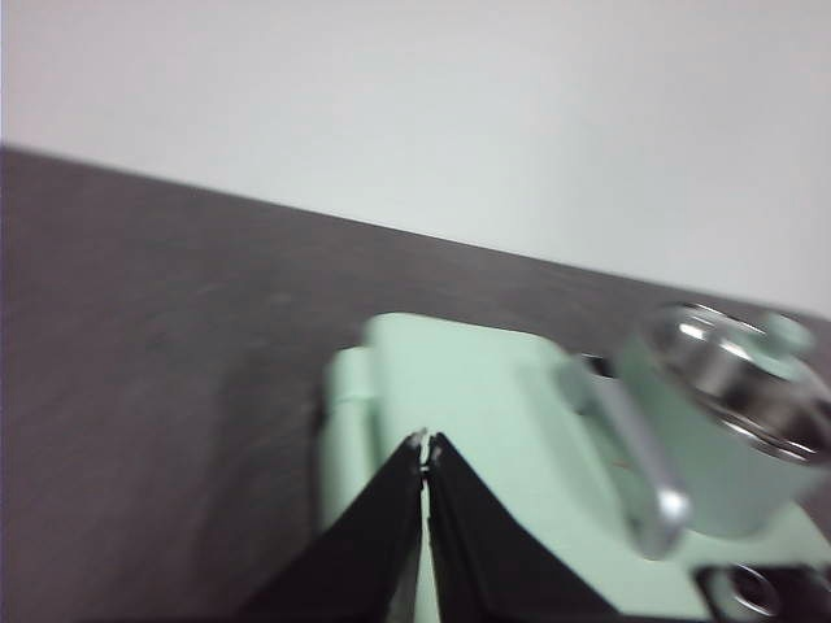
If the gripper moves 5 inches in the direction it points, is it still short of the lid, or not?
yes

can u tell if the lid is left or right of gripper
right

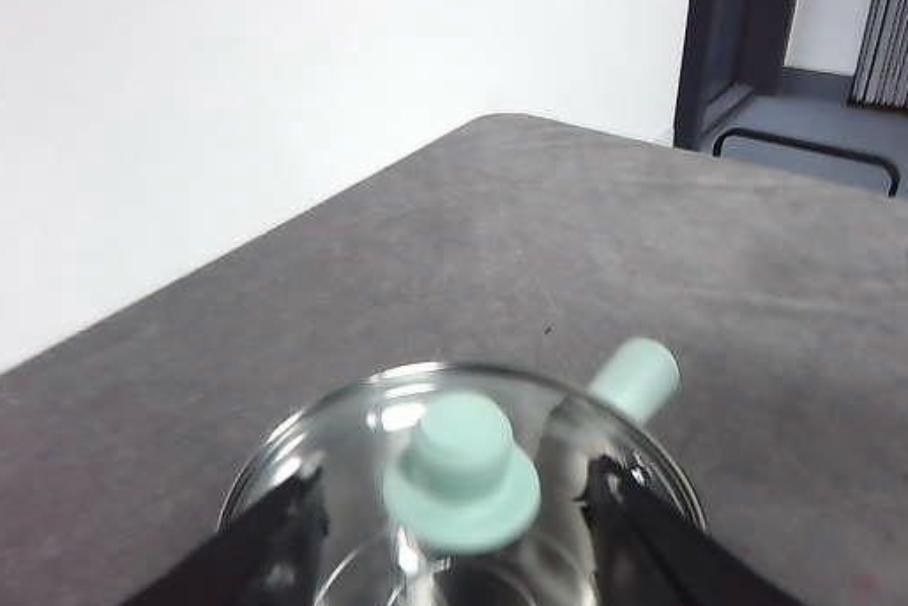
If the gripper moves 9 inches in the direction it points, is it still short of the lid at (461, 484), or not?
no

